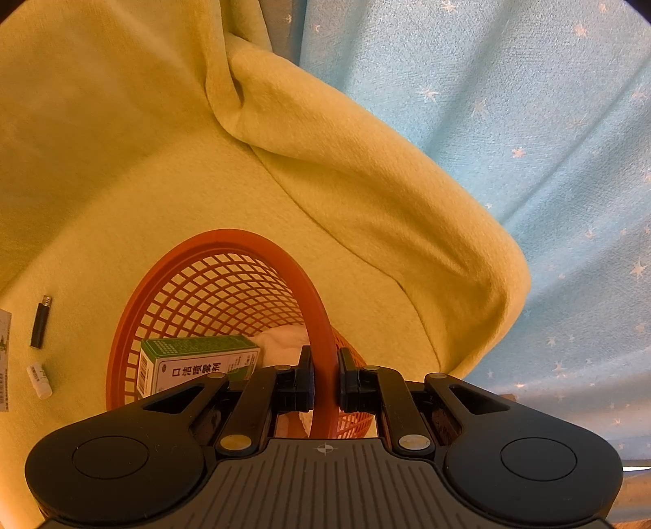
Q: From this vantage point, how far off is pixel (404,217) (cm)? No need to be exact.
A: 33 cm
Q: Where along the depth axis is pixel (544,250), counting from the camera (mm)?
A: 398 mm
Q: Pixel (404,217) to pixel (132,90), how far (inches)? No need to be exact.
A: 16 in
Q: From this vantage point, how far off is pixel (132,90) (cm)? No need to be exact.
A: 29 cm
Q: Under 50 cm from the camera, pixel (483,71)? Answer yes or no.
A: yes
